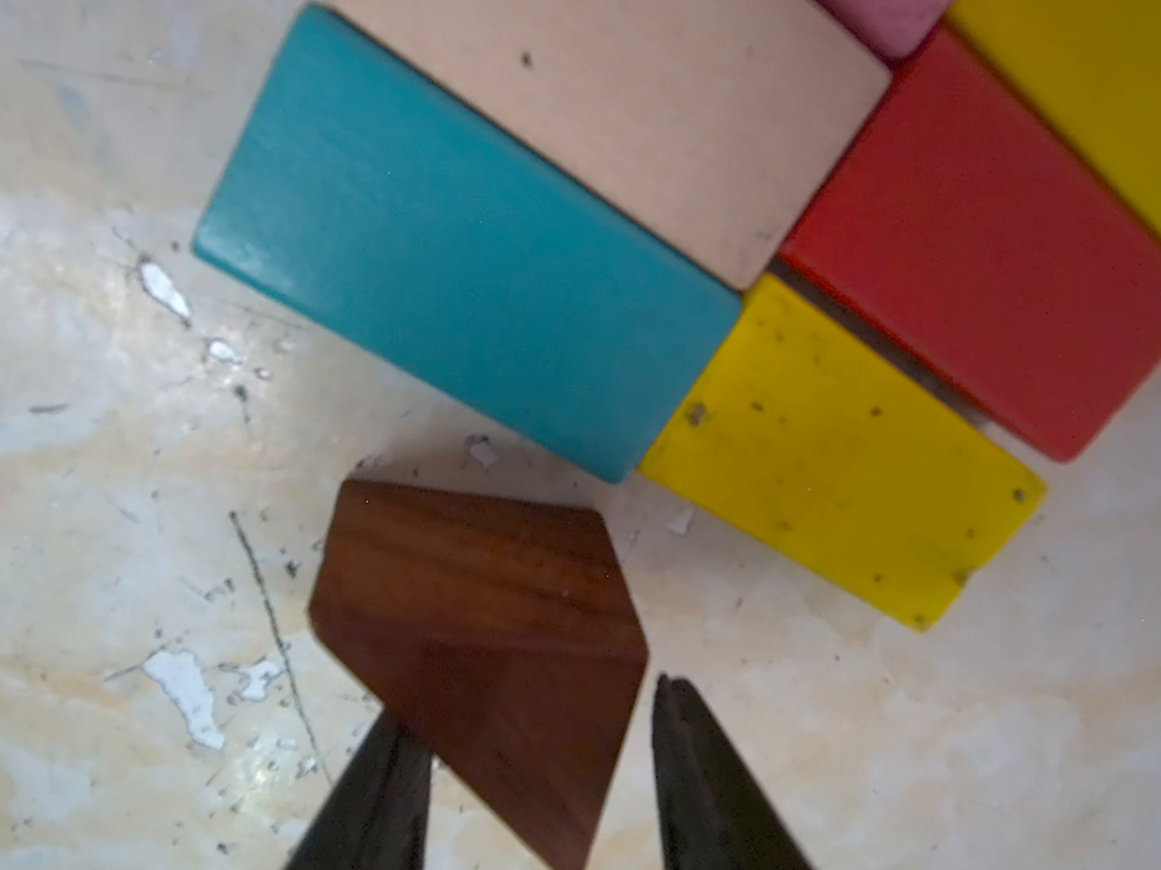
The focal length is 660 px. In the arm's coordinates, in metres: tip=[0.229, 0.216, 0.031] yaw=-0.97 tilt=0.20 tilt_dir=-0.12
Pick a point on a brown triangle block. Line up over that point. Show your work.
Brown triangle block: at (473, 606)
Where the gripper would land: (542, 721)
Offset right in the picture ≈ -0.009 m
Offset up in the picture ≈ 0.021 m
Picture right, in the arm's axes = (cos(yaw), sin(yaw)) = (cos(-0.97), sin(-0.97)) = (0.565, -0.825)
Picture up, in the arm's axes = (-sin(yaw), cos(yaw)) = (0.825, 0.565)
Move = offset right × picture right + offset up × picture up = -0.009 × (0.565, -0.825) + 0.021 × (0.825, 0.565) = (0.012, 0.019) m
Target = tip + move = (0.229, 0.216) + (0.012, 0.019) = (0.241, 0.235) m
Distance to move = √(0.012² + 0.019²) = 0.022 m
Already lined up (within 0.02 m)? 0.022 ≥ 0.02, so no
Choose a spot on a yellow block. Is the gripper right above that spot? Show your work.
Yellow block: at (806, 444)
Where the gripper would land: (542, 721)
Offset right in the picture ≈ 0.039 m
Offset up in the picture ≈ 0.036 m
Picture right, in the arm's axes = (cos(yaw), sin(yaw)) = (cos(-0.97), sin(-0.97)) = (0.565, -0.825)
Picture up, in the arm's axes = (-sin(yaw), cos(yaw)) = (0.825, 0.565)
Move = offset right × picture right + offset up × picture up = 0.039 × (0.565, -0.825) + 0.036 × (0.825, 0.565) = (0.052, -0.012) m
Target = tip + move = (0.229, 0.216) + (0.052, -0.012) = (0.281, 0.204) m
Distance to move = √(0.052² + (-0.012)²) = 0.053 m
Lined up (within 0.02 m)? 0.053 ≥ 0.02, so no
